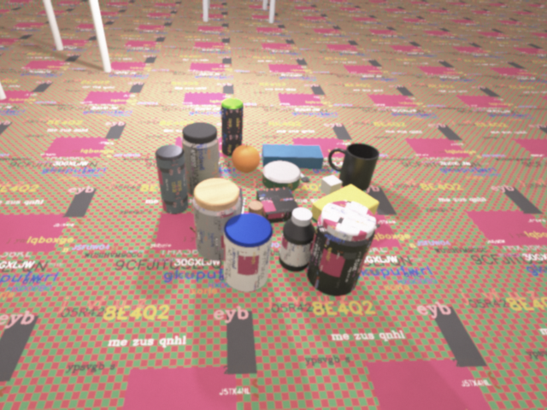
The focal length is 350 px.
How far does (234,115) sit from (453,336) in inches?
23.37

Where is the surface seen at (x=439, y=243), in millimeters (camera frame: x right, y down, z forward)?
(312, 72, 700)

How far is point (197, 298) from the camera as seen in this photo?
54.5 cm

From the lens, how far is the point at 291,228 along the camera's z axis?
563 millimetres

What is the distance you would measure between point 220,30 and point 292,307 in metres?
1.731

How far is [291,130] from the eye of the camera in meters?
1.016

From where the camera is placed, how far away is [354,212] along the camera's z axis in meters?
0.525

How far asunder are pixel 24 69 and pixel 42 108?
402mm

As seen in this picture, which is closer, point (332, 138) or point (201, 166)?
point (201, 166)

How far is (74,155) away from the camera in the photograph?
827 millimetres

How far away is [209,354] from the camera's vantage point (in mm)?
477

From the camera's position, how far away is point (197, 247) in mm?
610

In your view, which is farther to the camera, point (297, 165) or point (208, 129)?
point (297, 165)

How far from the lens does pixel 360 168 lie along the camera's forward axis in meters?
0.770

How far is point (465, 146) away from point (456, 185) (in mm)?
219

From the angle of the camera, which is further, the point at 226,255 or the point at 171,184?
the point at 171,184

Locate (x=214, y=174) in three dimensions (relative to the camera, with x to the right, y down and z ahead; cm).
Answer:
(-12.3, -6.2, 71.4)
